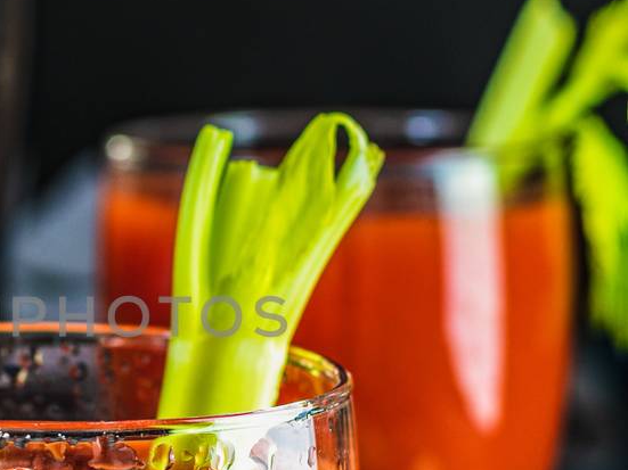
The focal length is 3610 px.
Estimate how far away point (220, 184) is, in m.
0.487
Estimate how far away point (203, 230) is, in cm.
47.9
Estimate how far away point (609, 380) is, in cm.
85.8
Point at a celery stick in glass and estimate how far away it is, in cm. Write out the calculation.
Position in the image: (254, 261)
Edges: (181, 417), (320, 115)
Size in pixels = √((320 - 181)² + (417 - 115)²) = 332 px
Real size ≈ 4.4 cm
Distance = focal length · real size / size in pixels = 3610 · 4.4 / 332 = 47.8 cm
